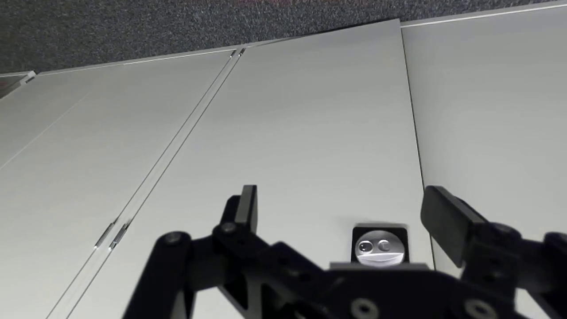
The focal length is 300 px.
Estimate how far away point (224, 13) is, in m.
1.297
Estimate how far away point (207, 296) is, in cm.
52.6
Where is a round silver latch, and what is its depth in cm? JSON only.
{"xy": [381, 249], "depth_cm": 47.3}
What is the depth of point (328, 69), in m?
0.986
